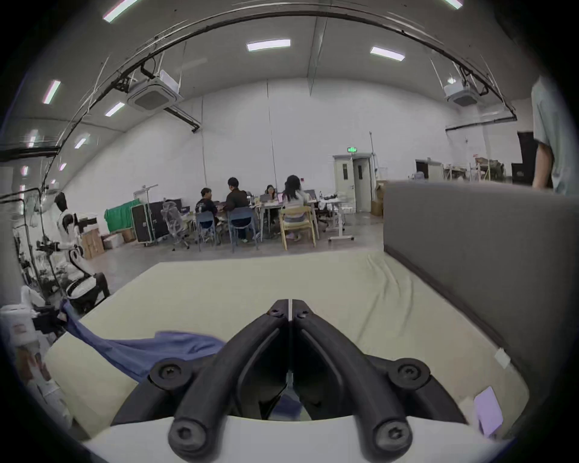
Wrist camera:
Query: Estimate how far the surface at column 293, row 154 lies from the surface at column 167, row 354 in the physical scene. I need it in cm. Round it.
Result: 599cm
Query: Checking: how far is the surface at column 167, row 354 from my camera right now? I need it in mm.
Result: 401mm
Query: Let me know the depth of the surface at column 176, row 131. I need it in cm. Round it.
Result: 513cm
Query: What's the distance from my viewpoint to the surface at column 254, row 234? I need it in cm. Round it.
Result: 320cm
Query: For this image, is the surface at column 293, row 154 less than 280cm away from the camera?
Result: no
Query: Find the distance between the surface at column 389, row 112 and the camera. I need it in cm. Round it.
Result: 506cm
